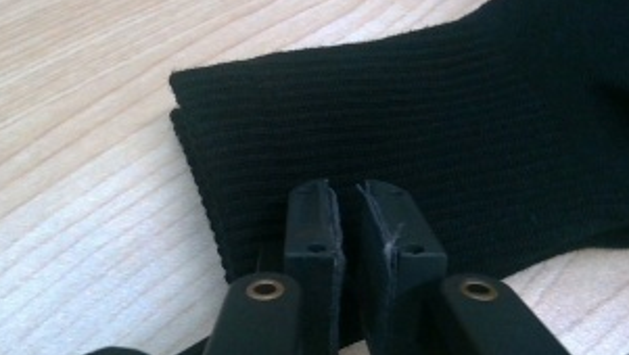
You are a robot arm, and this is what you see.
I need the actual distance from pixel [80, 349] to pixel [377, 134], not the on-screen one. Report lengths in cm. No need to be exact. My estimate is 9 centimeters.
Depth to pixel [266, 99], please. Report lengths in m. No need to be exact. It's 0.12 meters away.
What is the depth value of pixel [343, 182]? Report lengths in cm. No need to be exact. That's 11 centimeters.
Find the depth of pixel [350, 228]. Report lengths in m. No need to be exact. It's 0.10 meters away.
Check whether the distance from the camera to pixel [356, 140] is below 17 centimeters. yep
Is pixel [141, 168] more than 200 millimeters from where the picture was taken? nope
